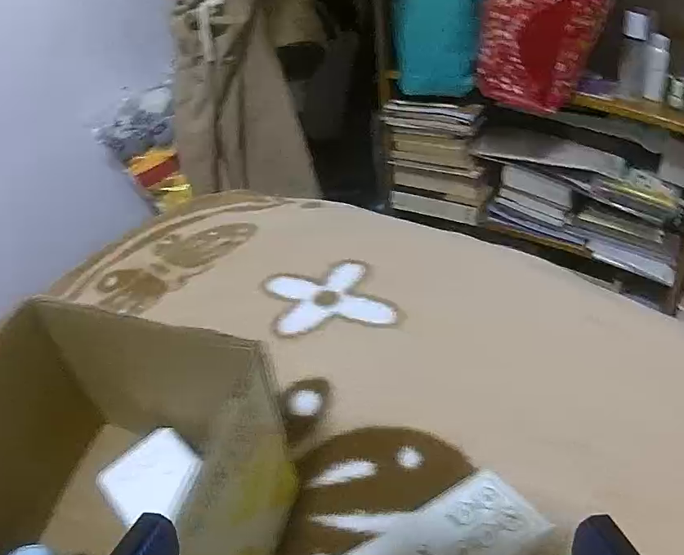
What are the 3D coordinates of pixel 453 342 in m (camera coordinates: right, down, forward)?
(0.075, 0.042, 0.329)

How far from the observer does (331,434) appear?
0.274 metres

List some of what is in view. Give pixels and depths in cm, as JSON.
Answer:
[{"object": "box", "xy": [229, 490], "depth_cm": 16.3}, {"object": "wooden shelf", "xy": [623, 106], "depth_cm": 79.6}]

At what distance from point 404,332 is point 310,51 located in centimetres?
94.6

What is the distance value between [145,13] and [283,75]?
461mm

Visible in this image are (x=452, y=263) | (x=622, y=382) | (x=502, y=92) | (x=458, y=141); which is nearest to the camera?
(x=622, y=382)

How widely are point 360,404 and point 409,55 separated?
822 millimetres

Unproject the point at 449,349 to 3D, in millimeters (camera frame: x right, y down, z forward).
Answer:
(71, 47, 323)

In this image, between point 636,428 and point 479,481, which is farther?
point 636,428

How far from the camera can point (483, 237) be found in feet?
3.649

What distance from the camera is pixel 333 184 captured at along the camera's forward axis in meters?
1.235

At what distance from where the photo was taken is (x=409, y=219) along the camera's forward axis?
118.1 centimetres

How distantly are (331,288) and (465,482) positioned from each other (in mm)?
197

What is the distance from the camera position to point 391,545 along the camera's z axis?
0.205m

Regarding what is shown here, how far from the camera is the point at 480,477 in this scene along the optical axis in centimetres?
23.0

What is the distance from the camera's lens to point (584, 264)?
39.76 inches

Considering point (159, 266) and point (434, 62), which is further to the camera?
point (434, 62)

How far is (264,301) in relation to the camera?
384 mm
